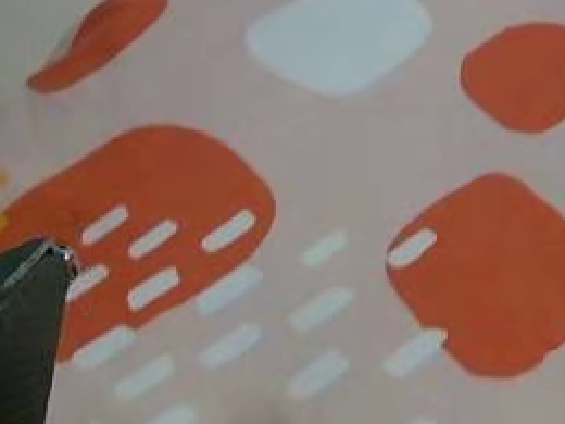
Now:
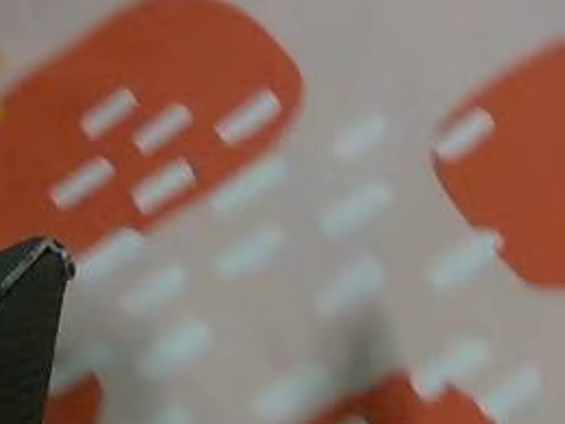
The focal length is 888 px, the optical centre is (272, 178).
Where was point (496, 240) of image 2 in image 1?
[441, 335]
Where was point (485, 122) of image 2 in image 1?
[429, 239]
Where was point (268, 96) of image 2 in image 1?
[245, 214]
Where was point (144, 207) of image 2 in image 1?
[136, 307]
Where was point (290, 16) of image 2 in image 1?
[264, 148]
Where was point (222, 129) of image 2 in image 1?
[206, 241]
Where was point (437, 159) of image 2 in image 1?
[390, 268]
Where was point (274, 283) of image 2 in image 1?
[252, 373]
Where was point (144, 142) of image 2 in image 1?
[136, 251]
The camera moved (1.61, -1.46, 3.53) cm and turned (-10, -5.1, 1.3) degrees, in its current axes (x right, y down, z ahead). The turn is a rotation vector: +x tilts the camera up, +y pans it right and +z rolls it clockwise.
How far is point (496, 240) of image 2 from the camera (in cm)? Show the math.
Match in image 1: (441, 335)
Lens distortion: small
Corrected for the turn = (441, 335) rotated by (10, 5.1, -1.3) degrees = (523, 175)
Parallax in y = 175 - 240 = -65 px
Pixels from centre = 175 - 178 = -3 px
Depth = (focal length · move down - pixels from centre · move ahead) / parallax = (888 · (-1.46) - (-3) · 3.53) / (-65) = (-1296.48 - (-10.59)) / (-65) = -1285.89 / (-65) = 19.8 cm
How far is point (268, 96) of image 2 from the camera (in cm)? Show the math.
Match in image 1: (245, 214)
Lens distortion: small
Corrected for the turn = (245, 214) rotated by (10, 5.1, -1.3) degrees = (323, 58)
Parallax in x = 323 - 268 = 55 px
Pixels from centre = 323 - 272 = 51 px
Depth = (focal length · move right - pixels from centre · move ahead) / parallax = (888 · 1.61 - 51 · 3.53) / 55 = (1429.68 - 180.03) / 55 = 1249.65 / 55 = 22.7 cm
